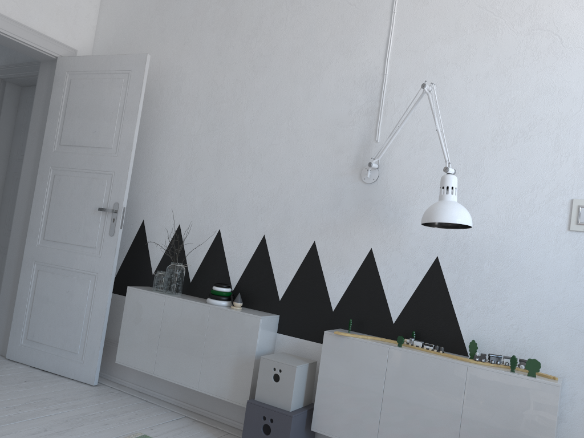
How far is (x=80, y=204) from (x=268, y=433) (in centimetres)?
184

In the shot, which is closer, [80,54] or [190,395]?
[190,395]

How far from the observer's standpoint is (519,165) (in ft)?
7.10

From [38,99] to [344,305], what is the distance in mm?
2641

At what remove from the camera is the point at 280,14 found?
2.91 m

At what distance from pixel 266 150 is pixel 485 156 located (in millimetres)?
1174

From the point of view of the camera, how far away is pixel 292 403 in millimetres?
2291

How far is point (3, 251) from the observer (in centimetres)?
423

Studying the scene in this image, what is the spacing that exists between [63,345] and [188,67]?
1924 millimetres

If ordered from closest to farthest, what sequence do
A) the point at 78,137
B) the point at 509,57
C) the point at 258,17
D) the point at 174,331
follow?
the point at 509,57 < the point at 174,331 < the point at 258,17 < the point at 78,137

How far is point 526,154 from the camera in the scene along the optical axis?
7.07 ft

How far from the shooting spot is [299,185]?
2.70 meters

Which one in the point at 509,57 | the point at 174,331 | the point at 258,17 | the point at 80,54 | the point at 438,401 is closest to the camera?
the point at 438,401

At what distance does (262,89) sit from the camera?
291 centimetres

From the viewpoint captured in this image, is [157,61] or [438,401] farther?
[157,61]

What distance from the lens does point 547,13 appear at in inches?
85.8

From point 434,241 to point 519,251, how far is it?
355 millimetres

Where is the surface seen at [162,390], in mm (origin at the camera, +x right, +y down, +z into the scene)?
(-763, 984, 2975)

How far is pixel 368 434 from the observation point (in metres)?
2.17

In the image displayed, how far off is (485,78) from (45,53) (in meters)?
2.83

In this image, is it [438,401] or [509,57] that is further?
[509,57]

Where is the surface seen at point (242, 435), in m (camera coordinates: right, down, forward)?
(-0.23, 0.99, 2.35)

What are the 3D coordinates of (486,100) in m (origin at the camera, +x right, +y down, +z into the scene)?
(0.87, -0.55, 2.26)
